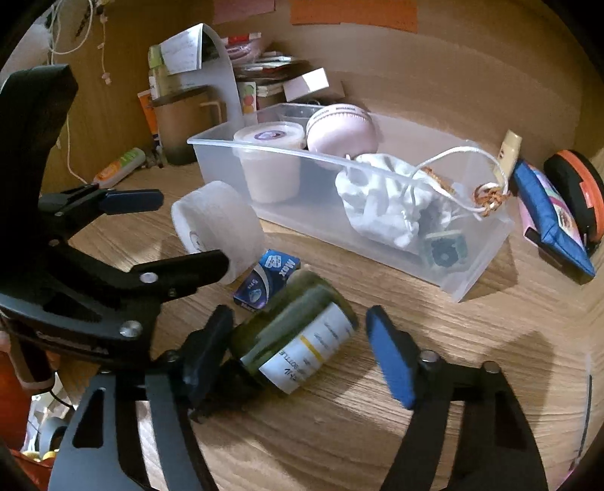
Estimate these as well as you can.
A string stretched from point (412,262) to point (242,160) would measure 5.8 in.
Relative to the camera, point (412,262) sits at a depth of 6.0 in.
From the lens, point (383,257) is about 6.5 in away.
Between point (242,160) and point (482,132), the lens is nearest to point (242,160).
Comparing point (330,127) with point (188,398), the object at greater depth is point (330,127).
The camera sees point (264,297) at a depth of 5.7 in.
